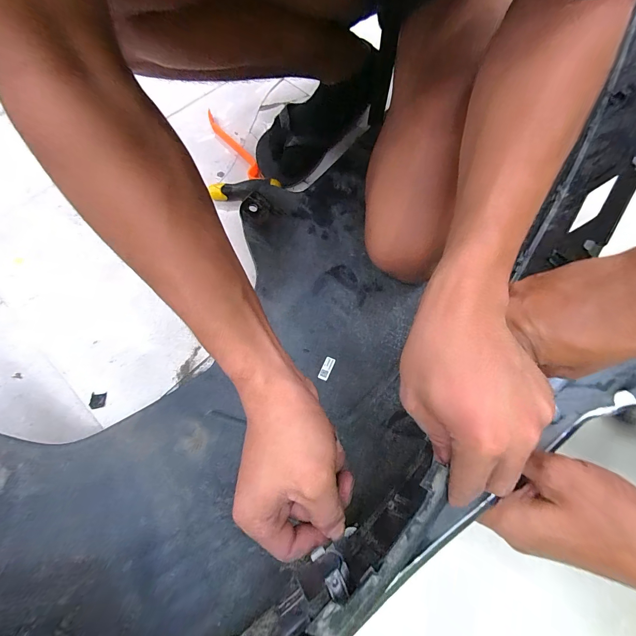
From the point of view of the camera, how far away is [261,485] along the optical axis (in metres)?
0.201

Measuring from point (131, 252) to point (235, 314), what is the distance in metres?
0.079

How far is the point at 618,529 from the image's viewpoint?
178 millimetres

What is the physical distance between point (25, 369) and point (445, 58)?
1.990 feet

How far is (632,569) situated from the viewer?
0.170 metres

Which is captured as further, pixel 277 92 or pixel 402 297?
pixel 277 92

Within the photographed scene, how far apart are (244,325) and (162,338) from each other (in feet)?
0.837

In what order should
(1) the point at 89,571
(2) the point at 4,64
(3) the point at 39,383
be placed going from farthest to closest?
(3) the point at 39,383
(1) the point at 89,571
(2) the point at 4,64

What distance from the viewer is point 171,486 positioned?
346 mm

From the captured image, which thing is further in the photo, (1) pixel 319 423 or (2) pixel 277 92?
(2) pixel 277 92

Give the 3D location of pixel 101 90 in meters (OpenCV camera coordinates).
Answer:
(-0.129, -0.137, 0.192)

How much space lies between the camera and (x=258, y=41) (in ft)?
1.117

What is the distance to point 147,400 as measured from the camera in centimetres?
39.5

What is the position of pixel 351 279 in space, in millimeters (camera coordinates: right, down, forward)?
(50, -57, 452)

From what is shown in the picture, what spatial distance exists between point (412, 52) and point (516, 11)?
0.131 metres

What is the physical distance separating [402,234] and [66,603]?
18.16 inches

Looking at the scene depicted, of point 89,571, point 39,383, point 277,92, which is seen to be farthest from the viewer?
point 277,92

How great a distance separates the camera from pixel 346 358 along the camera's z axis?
0.407 meters

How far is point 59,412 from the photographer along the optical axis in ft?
1.307

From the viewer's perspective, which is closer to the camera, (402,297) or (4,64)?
(4,64)

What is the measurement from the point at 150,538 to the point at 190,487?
0.167ft

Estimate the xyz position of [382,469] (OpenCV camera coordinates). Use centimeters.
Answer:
(6.1, 14.0, 29.2)

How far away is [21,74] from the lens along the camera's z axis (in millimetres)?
176
